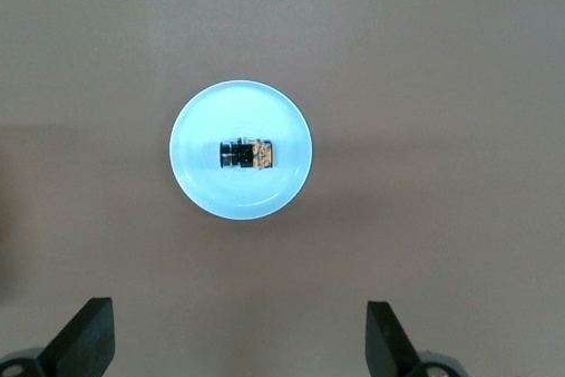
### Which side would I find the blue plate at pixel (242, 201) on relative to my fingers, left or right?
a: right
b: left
b

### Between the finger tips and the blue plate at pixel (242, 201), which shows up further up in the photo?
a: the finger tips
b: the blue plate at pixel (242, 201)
b

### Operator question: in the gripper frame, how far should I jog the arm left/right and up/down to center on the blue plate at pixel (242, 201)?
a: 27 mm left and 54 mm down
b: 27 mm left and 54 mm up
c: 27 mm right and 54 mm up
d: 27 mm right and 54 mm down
a

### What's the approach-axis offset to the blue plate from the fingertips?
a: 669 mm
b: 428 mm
b

